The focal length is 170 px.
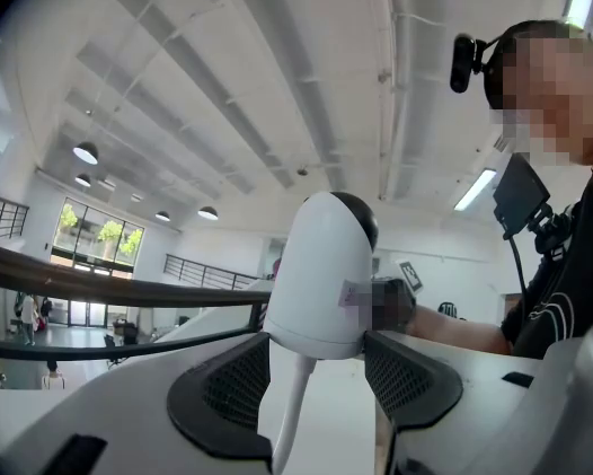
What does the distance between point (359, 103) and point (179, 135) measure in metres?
4.025

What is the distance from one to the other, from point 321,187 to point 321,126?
2194 millimetres

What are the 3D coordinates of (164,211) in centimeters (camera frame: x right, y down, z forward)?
(-498.2, -102.8, 573.1)

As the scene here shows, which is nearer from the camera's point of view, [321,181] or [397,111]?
[397,111]

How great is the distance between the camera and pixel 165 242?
678.2 cm

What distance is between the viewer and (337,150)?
336.7 centimetres

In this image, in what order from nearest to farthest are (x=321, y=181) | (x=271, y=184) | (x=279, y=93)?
(x=279, y=93)
(x=321, y=181)
(x=271, y=184)

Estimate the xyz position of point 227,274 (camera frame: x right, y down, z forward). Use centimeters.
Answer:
(-239.1, 124.4, 565.4)

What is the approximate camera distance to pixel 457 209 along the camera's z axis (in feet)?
8.189

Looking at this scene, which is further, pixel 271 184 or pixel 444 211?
pixel 271 184

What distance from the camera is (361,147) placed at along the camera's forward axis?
3.065 metres

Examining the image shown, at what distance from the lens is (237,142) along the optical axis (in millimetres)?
3811

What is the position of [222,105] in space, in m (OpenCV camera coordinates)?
(-1.468, -2.535, 2.805)

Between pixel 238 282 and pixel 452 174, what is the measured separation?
250.64 inches

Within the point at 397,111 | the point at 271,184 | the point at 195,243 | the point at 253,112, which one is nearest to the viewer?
the point at 397,111

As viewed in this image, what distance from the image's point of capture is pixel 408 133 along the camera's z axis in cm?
225.4

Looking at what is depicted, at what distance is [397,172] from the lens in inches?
116.88

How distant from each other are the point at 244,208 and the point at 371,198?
4.271 meters

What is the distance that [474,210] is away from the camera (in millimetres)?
2821

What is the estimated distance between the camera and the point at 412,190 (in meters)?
3.517

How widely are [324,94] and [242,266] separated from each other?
198.09 inches

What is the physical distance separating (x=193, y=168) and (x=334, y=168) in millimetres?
4219

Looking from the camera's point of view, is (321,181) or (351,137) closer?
(351,137)
